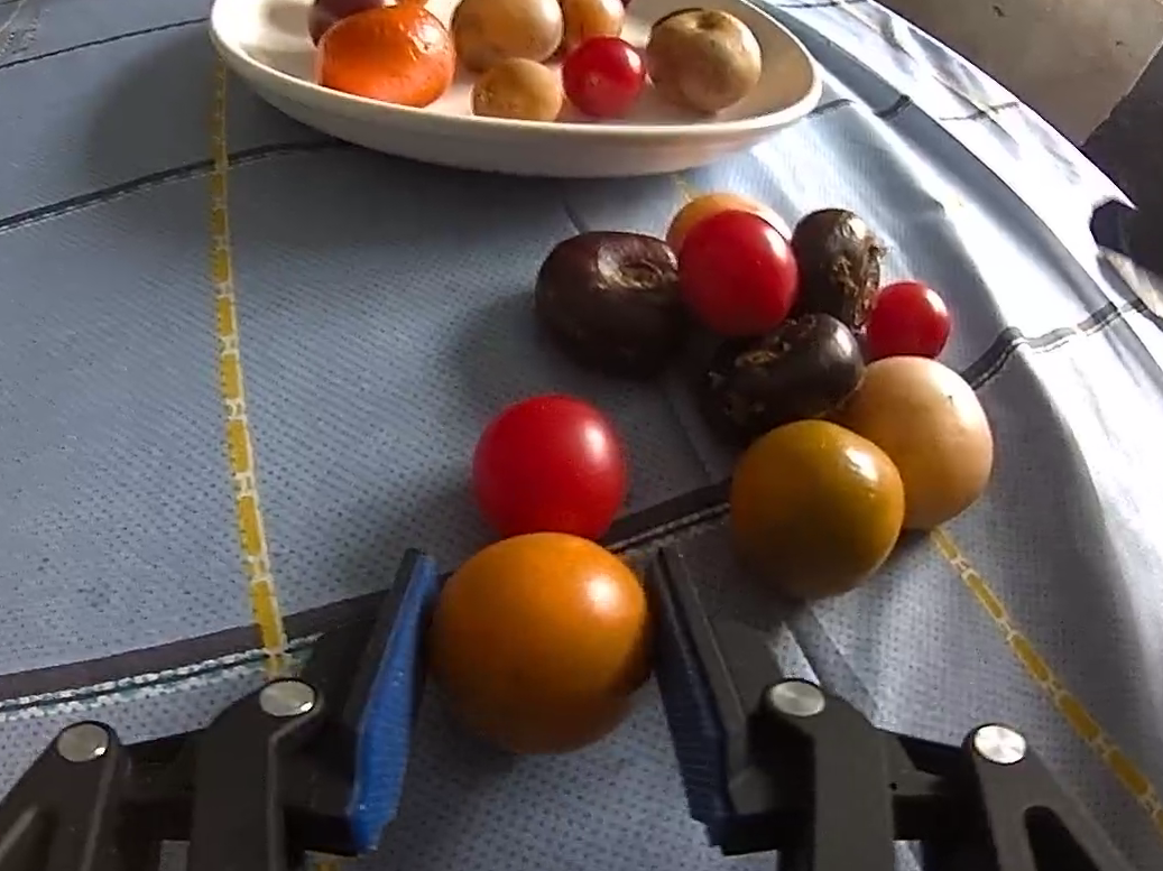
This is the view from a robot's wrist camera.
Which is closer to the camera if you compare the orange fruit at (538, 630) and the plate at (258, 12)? the orange fruit
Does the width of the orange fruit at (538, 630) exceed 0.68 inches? yes
